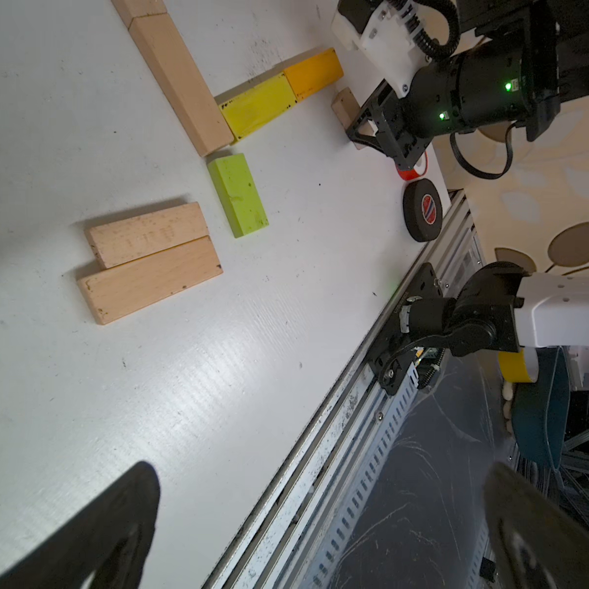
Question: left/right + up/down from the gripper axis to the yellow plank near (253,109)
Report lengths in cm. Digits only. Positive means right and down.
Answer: (-6.0, -9.3)

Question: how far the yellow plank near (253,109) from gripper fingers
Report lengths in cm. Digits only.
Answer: 28.3

